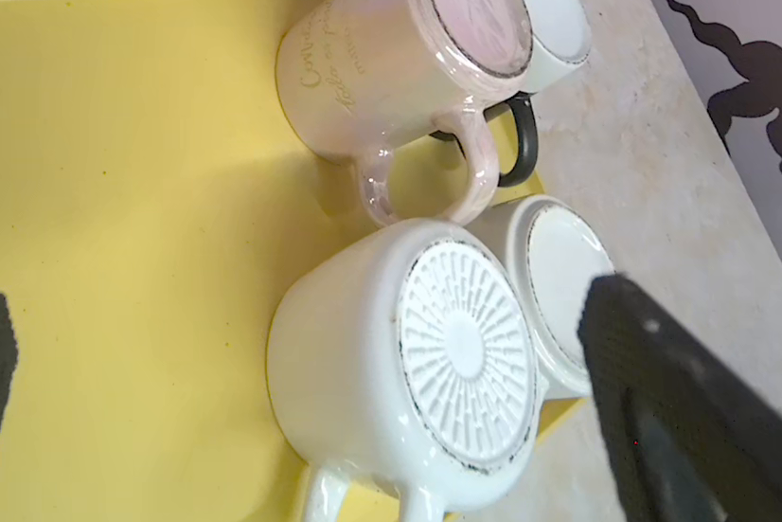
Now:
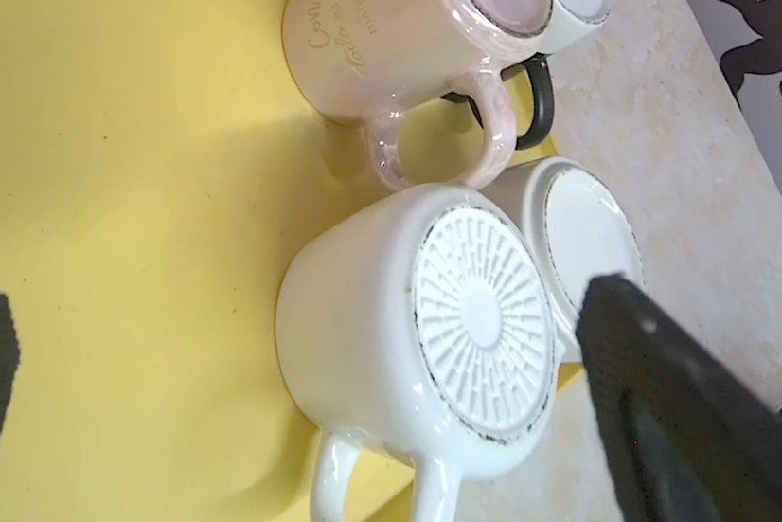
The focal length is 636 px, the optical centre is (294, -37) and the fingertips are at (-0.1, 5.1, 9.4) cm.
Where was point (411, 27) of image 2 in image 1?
[397, 68]
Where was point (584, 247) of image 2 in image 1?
[566, 283]
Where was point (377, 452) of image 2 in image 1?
[365, 485]
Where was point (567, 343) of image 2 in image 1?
[550, 378]
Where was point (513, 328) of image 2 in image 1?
[495, 360]
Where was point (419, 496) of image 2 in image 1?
out of view
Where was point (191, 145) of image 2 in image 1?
[187, 181]
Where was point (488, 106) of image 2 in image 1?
[471, 144]
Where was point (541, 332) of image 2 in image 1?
[523, 365]
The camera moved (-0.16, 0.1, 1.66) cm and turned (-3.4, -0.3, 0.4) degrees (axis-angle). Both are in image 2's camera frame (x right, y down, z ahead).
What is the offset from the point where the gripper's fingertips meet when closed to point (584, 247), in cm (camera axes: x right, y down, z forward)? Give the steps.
Match in image 1: (566, 283)
Lens distortion: small
With the camera's turn undone = (566, 283) rotated by (3.4, 0.3, -0.4) degrees = (565, 236)
Parallax in x = 565 - 584 = -19 px
Pixels from centre = 565 - 294 = 271 px
Depth = (focal length × move right - pixels from centre × move ahead) / parallax = (636 × (-0.16) - 271 × 1.66) / (-19) = (-101.76 - 449.86) / (-19) = -551.62 / (-19) = 29.0 cm
Right of the camera ≈ 13.3 cm
Down from the camera ≈ 12.2 cm
From the fingertips = (right, down, depth) - fingertips = (13.3, 12.2, 29.0) - (-0.1, 5.1, 9.4) = (13.4, 7.1, 19.6) cm
Between the fingers? no
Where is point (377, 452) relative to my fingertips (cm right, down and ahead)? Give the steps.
Match in image 1: (365, 485)
Lens distortion: small
With the camera's turn undone = (365, 485) rotated by (3.4, 0.3, -0.4) degrees = (368, 424)
Parallax in y = 424 - 452 = -28 px
Pixels from centre = 424 - (-37) = 461 px
Depth = (focal length × move down - pixels from centre × move ahead) / parallax = (636 × 0.1 - 461 × 1.66) / (-28) = (63.6 - 765.26) / (-28) = -701.66 / (-28) = 25.1 cm
Right of the camera ≈ 3.2 cm
Down from the camera ≈ 18.1 cm
From the fingertips = (right, down, depth) - fingertips = (3.2, 18.1, 25.1) - (-0.1, 5.1, 9.4) = (3.3, 13.0, 15.7) cm
Between the fingers? no
